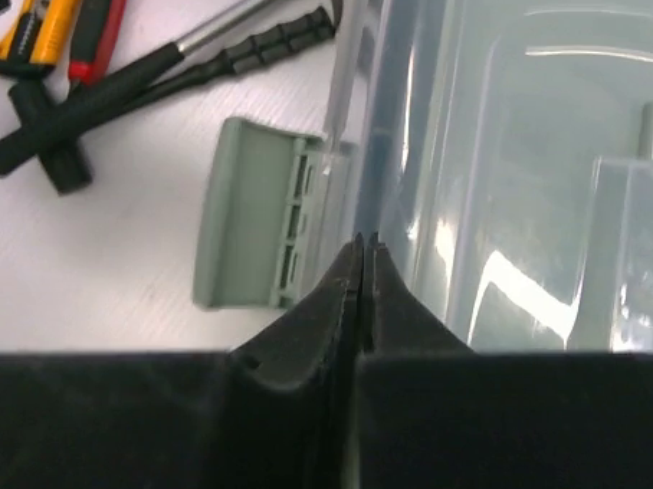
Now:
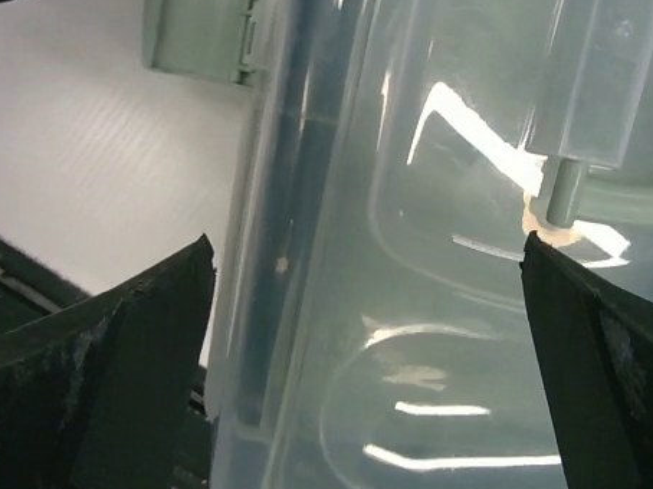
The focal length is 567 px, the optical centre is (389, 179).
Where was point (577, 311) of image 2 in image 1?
on the gripper
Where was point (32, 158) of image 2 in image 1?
hidden
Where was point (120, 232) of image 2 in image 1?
hidden
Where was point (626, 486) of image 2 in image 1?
on the gripper
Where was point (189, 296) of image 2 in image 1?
on the gripper
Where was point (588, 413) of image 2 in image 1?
on the gripper
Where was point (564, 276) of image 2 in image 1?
on the gripper
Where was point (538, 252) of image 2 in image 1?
on the gripper
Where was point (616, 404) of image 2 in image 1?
on the gripper
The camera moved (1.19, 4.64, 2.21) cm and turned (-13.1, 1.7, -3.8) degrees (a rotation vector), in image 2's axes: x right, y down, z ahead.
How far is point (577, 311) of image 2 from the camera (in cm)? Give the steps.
Match in image 1: it moves with the camera, so can't triangulate
Estimated depth ≈ 10.6 cm
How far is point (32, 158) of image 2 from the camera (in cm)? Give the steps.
Match in image 1: hidden, so can't triangulate
Estimated depth ≈ 34.3 cm
